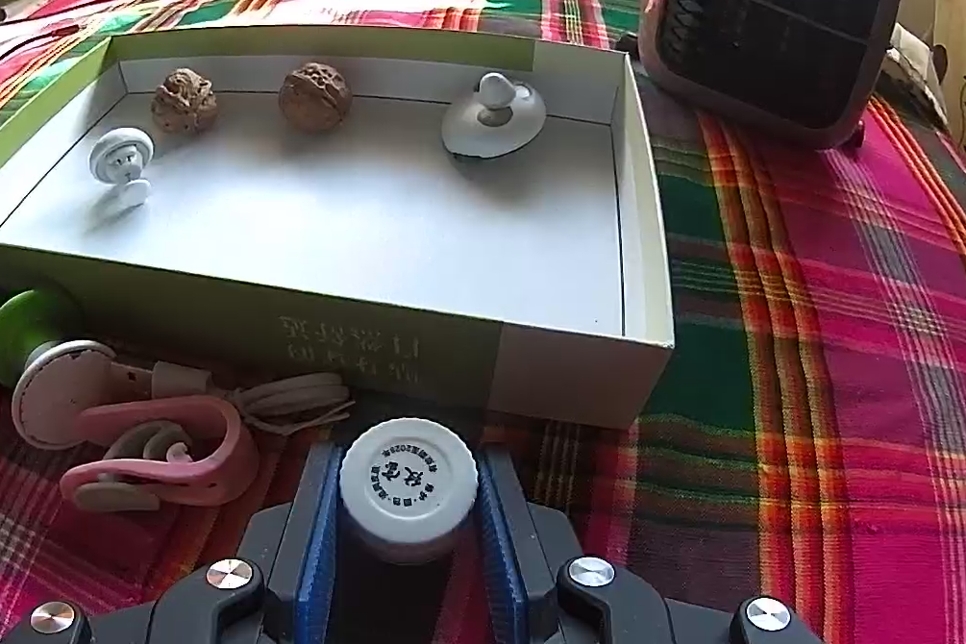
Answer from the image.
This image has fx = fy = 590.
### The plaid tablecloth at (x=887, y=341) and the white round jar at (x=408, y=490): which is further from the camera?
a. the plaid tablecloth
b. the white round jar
a

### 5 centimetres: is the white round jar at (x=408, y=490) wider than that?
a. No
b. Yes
a

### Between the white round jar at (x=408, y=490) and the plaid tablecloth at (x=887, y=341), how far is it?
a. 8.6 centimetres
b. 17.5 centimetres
b

